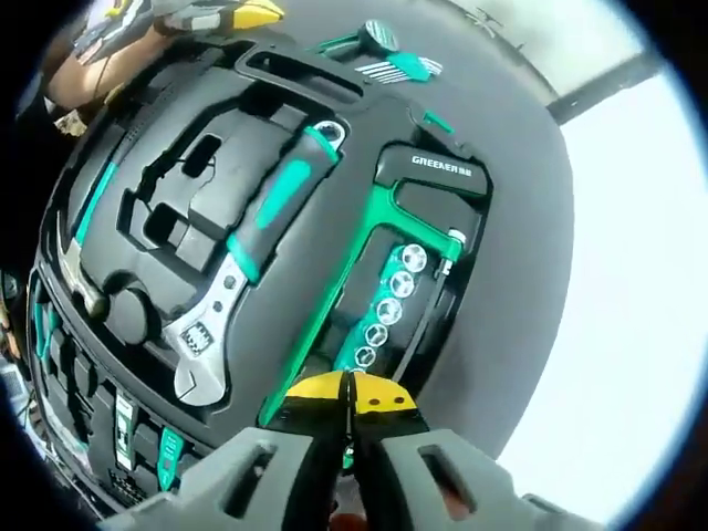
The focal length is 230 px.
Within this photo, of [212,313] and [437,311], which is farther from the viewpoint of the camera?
[437,311]

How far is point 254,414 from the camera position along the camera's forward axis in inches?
4.25

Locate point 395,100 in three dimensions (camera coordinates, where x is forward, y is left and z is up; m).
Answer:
(0.148, -0.034, 0.129)

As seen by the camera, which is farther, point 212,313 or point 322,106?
point 322,106

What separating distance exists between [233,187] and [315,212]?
50 millimetres

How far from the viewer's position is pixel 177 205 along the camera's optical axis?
0.12m

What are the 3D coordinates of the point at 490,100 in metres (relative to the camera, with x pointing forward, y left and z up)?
(0.238, -0.208, 0.246)

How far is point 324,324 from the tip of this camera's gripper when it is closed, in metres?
0.03

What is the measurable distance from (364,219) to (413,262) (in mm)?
39

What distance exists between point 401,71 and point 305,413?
31.0 centimetres

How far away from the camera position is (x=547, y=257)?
0.753 ft

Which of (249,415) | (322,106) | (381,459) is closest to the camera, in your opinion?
(381,459)

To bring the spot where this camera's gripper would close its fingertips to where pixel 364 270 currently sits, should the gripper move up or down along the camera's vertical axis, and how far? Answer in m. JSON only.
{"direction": "up", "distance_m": 0.052}

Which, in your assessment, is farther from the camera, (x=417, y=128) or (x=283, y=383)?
(x=417, y=128)

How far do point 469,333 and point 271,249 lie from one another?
174 mm

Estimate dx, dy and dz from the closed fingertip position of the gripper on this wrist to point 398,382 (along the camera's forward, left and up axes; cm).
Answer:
(1.1, -2.0, -2.2)

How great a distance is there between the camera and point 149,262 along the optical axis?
99 millimetres

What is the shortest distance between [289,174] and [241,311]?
0.08 m

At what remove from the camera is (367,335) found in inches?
5.05

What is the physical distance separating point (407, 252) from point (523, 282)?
17.9 cm

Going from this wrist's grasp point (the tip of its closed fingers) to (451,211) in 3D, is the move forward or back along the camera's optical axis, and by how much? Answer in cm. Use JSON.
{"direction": "forward", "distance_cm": 2.8}

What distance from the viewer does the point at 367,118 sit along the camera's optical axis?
5.52 inches

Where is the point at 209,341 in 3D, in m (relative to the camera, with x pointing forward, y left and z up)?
(0.107, 0.078, -0.042)

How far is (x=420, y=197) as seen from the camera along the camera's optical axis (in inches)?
5.94

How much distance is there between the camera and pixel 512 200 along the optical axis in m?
0.22

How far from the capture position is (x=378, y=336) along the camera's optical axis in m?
0.13

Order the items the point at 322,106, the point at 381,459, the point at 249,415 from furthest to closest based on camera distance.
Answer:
the point at 322,106 > the point at 249,415 > the point at 381,459
